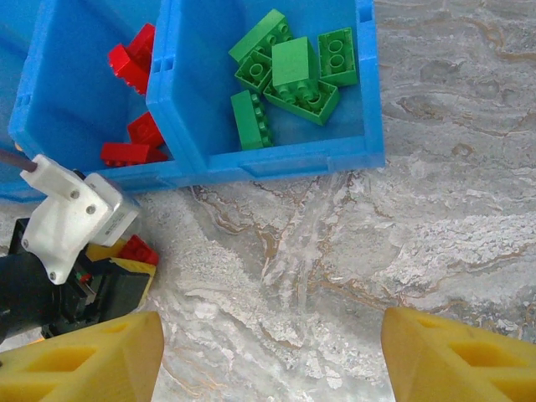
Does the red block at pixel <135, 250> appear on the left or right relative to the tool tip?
Left
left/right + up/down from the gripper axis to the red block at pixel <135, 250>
13.2 centimetres left, then 10.8 centimetres down
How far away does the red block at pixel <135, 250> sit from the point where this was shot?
32.0 centimetres
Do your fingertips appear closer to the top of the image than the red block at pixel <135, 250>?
No
